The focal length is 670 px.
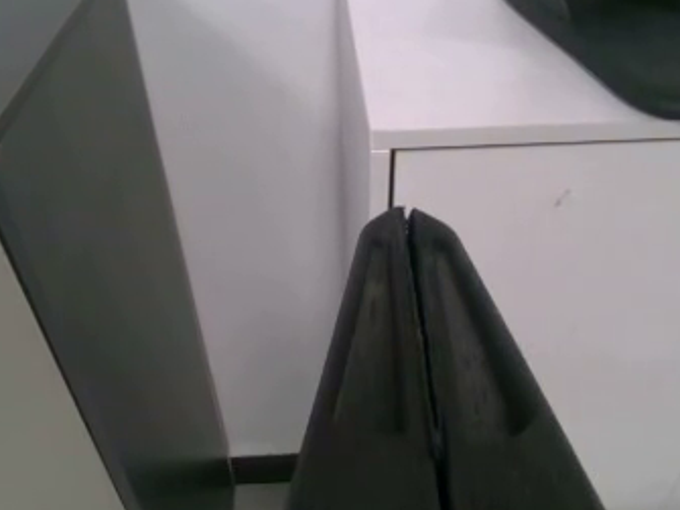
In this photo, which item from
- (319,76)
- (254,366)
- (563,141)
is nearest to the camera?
(563,141)

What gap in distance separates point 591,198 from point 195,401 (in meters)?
0.50

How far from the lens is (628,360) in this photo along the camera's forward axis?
0.44 metres

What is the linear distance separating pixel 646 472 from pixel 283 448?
514 millimetres

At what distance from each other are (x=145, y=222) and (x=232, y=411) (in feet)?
1.18

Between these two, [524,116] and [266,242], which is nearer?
[524,116]

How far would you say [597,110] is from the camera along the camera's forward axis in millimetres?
344

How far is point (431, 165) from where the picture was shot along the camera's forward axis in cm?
34.1

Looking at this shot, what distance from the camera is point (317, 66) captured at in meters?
0.59

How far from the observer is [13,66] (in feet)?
1.27

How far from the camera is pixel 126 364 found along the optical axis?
1.686ft

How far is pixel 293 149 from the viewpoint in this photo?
24.93 inches

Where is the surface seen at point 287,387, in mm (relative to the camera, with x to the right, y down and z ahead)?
(-66, 166, 828)

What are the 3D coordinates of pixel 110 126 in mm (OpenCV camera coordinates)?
(-173, -96, 502)

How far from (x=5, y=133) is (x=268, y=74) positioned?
0.29m

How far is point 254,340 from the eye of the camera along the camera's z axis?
77.2cm

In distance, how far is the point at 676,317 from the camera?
41.8 cm

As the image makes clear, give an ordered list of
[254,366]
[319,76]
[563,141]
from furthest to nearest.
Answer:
1. [254,366]
2. [319,76]
3. [563,141]

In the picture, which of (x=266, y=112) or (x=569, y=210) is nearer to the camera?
(x=569, y=210)

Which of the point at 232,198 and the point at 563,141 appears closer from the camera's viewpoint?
the point at 563,141

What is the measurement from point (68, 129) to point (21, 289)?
0.364 feet

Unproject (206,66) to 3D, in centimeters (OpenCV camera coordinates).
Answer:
(-11.7, -16.5, 58.3)

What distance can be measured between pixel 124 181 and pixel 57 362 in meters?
0.17
